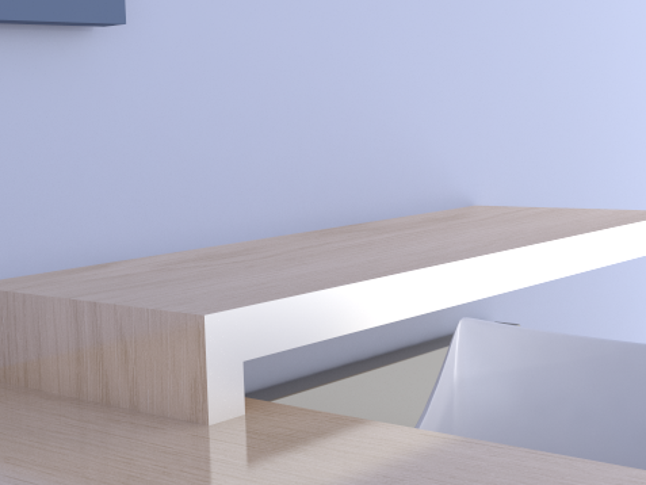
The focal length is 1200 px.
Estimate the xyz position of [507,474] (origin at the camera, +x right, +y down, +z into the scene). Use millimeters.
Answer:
(168, 212, 1132)

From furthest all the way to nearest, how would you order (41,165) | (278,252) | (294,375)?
(294,375)
(278,252)
(41,165)

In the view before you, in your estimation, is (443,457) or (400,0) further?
(400,0)

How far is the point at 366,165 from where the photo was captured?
2.29 m

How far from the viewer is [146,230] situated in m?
1.86

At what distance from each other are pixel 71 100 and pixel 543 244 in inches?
29.7

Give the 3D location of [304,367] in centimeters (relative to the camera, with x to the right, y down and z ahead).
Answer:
(-4, 22, 217)

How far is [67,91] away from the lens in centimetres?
172

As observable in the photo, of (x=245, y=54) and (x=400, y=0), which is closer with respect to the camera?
(x=245, y=54)

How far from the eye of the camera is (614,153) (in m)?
3.10

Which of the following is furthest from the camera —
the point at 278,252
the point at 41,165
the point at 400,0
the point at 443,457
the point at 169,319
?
the point at 400,0

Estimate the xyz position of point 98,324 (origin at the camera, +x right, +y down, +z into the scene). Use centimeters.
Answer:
(-27, 10, 143)

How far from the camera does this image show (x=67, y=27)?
1.72 metres

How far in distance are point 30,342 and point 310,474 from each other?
53 cm

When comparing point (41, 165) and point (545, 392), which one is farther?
point (41, 165)

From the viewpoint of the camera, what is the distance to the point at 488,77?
2.62m

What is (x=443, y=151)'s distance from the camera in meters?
2.50

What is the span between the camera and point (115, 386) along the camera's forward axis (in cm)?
142

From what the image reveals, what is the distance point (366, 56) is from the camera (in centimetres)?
228

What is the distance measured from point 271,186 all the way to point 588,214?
63cm

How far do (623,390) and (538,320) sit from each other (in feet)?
4.54

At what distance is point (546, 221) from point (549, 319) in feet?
2.31

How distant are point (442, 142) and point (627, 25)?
35.9 inches
